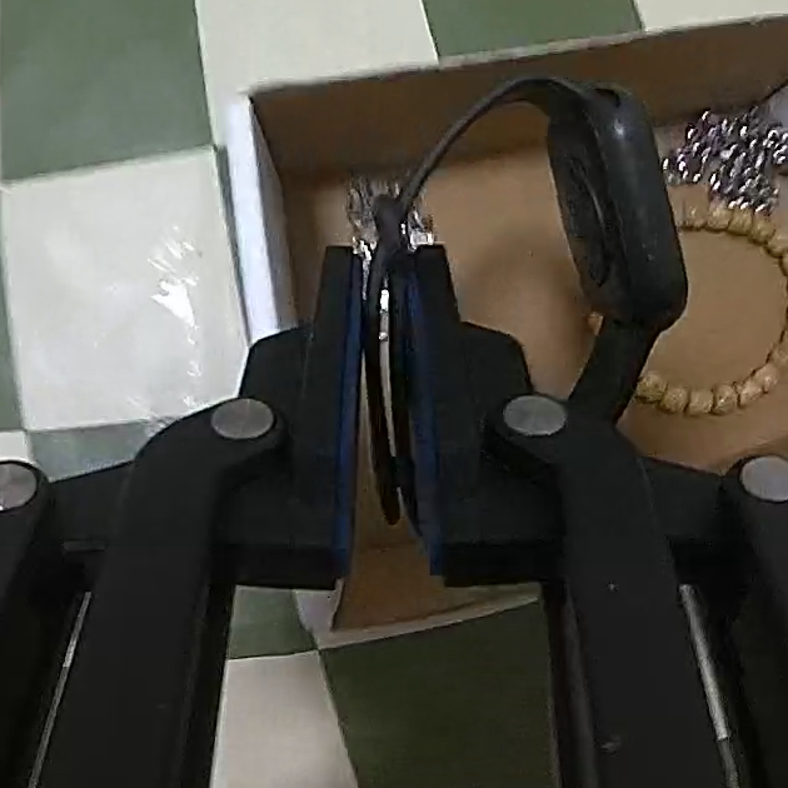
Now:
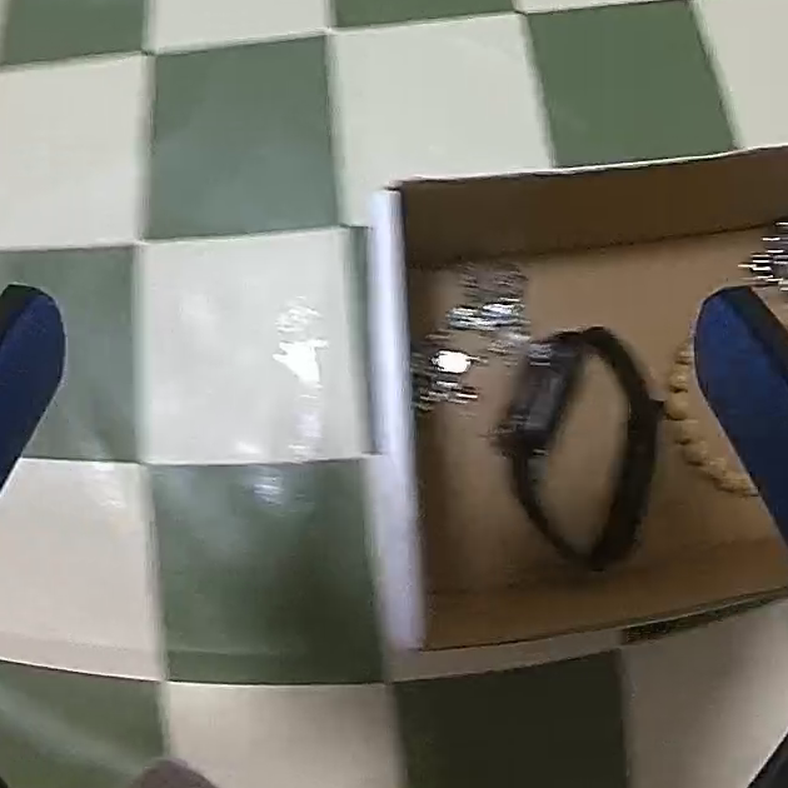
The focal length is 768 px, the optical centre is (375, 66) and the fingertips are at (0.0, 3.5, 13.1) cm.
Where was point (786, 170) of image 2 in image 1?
[700, 55]
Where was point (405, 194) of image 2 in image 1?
[262, 100]
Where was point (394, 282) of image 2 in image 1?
[257, 198]
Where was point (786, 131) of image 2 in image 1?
[693, 11]
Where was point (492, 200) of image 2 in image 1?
[369, 103]
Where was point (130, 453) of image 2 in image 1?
[12, 420]
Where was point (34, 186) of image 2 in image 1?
out of view
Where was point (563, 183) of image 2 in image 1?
[446, 78]
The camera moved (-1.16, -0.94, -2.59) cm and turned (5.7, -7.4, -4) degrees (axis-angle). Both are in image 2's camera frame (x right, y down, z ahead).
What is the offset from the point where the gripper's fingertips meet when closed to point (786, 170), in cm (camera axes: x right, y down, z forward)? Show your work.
In image 1: (700, 55)
Lens distortion: too large to triangulate
Depth ≈ 20.9 cm
Right of the camera ≈ 12.5 cm
Down from the camera ≈ 3.2 cm
Offset = (right, down, depth) − fingertips = (12.5, 3.2, 20.9) − (0.0, 3.5, 13.1) = (12.5, -0.3, 7.8) cm
Is that point where the fingertips would close? no
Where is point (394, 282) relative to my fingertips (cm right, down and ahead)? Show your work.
In image 1: (257, 198)
Lens distortion: small
With the camera's turn undone = (257, 198) rotated by (-5.7, 7.4, 4) degrees = (344, 271)
Shift in x = 344 − 394 = -50 px
Pixels from centre = 344 − 375 = -31 px
Depth = (focal length × move right − pixels from centre × move ahead) ÷ shift = (768 × (-1.16) − (-31) × (-2.59)) ÷ (-50) = (-890.88 − 80.29) ÷ (-50) = -971.17 ÷ (-50) = 19.4 cm
Right of the camera = (x − centre x) × depth ÷ focal length = (394 − 375) × 19.4 ÷ 768 = 0.5 cm
Down from the camera = (y − centre y) × depth ÷ focal length = (282 − 66) × 19.4 ÷ 768 = 5.5 cm
Offset = (right, down, depth) − fingertips = (0.5, 5.5, 19.4) − (0.0, 3.5, 13.1) = (0.5, 2.0, 6.3) cm
Is that point where the fingertips would close? no
